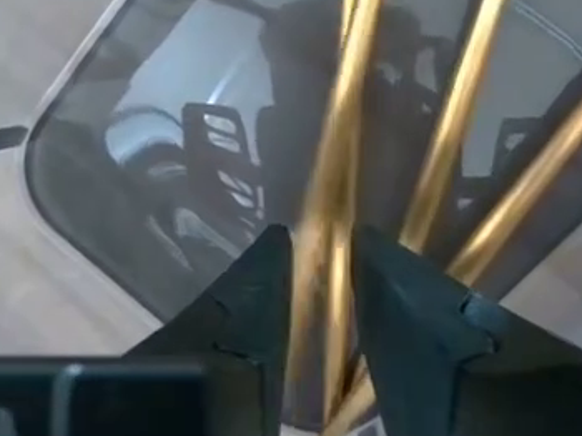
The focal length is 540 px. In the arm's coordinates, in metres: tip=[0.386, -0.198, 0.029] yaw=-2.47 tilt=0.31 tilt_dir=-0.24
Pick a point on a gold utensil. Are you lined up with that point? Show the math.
Gold utensil: pixel (335, 165)
Going straight down, the gripper lands at: (339, 218)
Error right in the image ~ -0.001 m
Error up in the image ~ 0.013 m
Image right, in the arm's axes = (cos(yaw), sin(yaw)) = (cos(-2.47), sin(-2.47)) = (-0.783, -0.622)
Image up, in the arm's axes = (-sin(yaw), cos(yaw)) = (0.622, -0.783)
Move = error right * image right + error up * image up = -0.001 * (-0.783, -0.622) + 0.013 * (0.622, -0.783) = (0.009, -0.010) m
New position = tip + move = (0.386, -0.198) + (0.009, -0.010) = (0.395, -0.208) m
Length of the move = sqrt(0.009**2 + (-0.010)**2) = 0.013 m
Lined up (within 0.02 m)? 0.013 < 0.02, so yes
